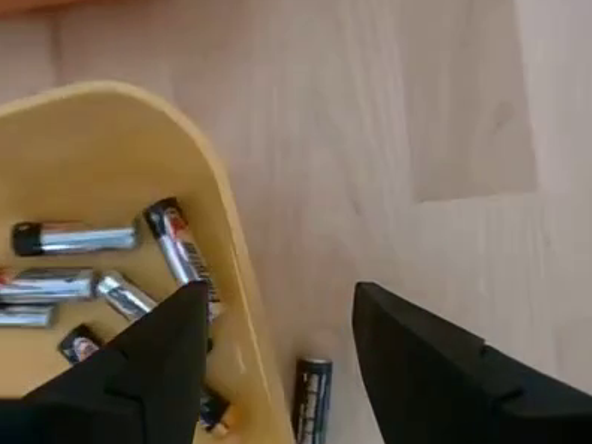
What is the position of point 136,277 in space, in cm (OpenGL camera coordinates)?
(-6.4, -2.2, -18.7)

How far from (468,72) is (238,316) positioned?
0.431ft

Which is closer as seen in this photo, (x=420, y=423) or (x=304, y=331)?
(x=420, y=423)

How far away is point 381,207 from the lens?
19.6 centimetres

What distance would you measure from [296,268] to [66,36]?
0.14m

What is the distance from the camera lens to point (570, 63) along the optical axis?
20.0 cm

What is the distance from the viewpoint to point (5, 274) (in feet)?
0.59

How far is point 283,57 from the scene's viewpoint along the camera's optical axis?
0.20 metres

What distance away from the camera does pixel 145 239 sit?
186 mm

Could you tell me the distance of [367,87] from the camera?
7.76 inches

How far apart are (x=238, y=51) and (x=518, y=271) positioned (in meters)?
0.14

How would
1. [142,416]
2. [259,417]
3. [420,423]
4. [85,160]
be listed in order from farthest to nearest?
[259,417], [85,160], [420,423], [142,416]

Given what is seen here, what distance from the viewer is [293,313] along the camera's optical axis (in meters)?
0.19

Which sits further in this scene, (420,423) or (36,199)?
(36,199)

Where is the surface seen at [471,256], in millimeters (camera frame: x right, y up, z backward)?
(67, -13, -196)

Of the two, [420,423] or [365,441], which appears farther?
[365,441]

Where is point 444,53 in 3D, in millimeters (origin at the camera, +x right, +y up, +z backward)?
(58, 67, -198)

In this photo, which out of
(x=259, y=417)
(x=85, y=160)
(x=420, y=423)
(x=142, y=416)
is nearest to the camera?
(x=142, y=416)

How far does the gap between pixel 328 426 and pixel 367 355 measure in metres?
0.11

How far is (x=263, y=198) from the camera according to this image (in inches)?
7.64

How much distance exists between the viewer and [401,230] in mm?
196

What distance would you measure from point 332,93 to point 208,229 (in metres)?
0.07

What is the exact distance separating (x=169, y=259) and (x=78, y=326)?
4.8cm
